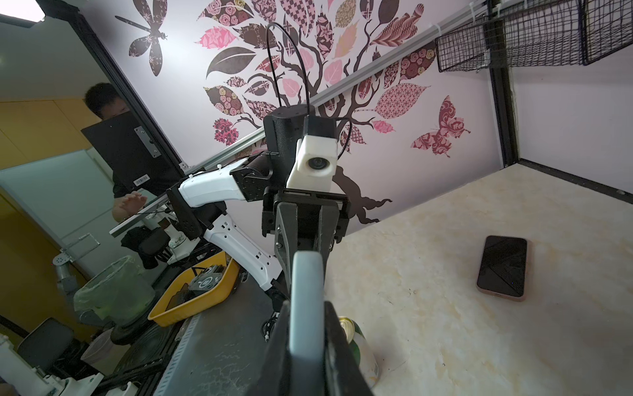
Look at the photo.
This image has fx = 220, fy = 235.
estimated 3D distance, the pink-rimmed phone seen at <503, 267> to the surface at <119, 82> ... 1080 mm.
the surface at <284, 58> vs the pink-rimmed phone seen at <503, 267> nearer camera ... The pink-rimmed phone seen at <503, 267>.
closer: the surface at <177, 122> or the surface at <565, 261> ... The surface at <565, 261>.
the surface at <557, 244> range from camera ... 453 mm.
viewer distance to the surface at <329, 34> ... 642 mm.
